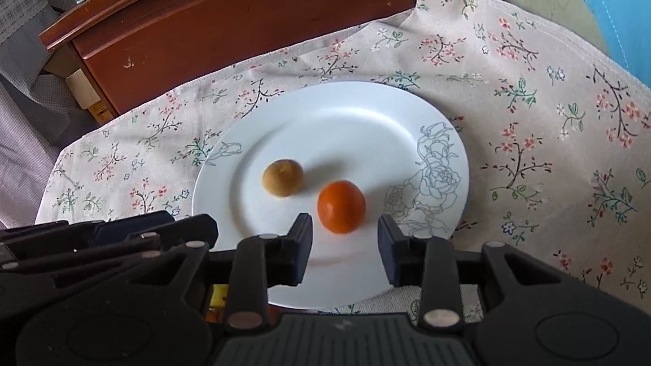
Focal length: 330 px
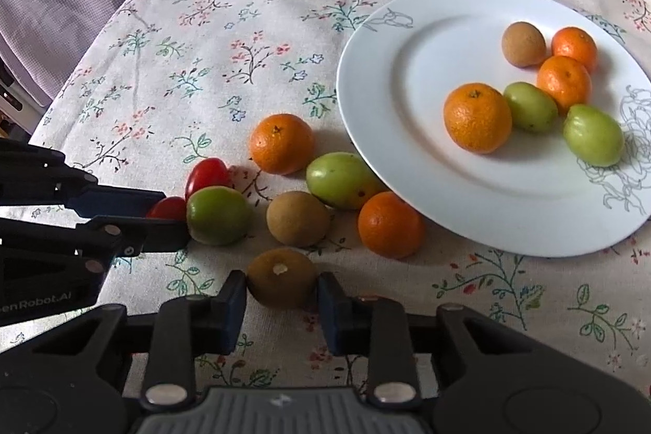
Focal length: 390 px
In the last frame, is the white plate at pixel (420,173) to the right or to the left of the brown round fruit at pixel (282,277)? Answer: right
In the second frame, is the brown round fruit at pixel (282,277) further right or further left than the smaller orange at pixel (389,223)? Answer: left
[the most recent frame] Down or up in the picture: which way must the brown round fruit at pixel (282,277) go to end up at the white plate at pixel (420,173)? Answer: up
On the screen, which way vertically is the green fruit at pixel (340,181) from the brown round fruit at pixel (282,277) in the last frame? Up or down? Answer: up
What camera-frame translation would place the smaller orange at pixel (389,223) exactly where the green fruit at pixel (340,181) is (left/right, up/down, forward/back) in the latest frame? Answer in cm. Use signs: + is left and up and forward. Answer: 1.7, 1.8, 1.9
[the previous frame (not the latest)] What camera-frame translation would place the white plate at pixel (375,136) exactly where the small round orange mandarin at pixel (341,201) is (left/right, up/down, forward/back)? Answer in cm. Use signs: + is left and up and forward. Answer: 2.7, -4.1, -6.7
